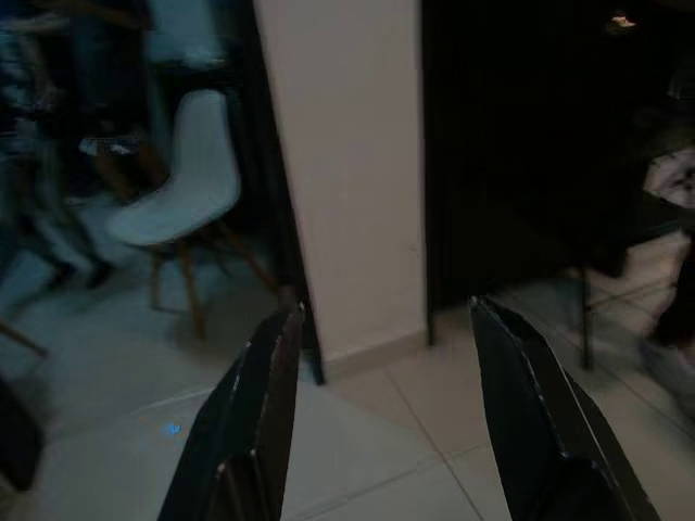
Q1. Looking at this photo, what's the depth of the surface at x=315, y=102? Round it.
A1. Approximately 88 cm

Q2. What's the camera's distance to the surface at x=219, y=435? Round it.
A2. Approximately 7 cm

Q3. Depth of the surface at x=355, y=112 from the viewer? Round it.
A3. Approximately 91 cm

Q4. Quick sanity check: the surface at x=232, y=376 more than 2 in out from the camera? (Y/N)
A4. Y

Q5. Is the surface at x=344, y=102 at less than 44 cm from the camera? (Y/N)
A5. N

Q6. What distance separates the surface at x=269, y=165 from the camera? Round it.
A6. Approximately 90 cm

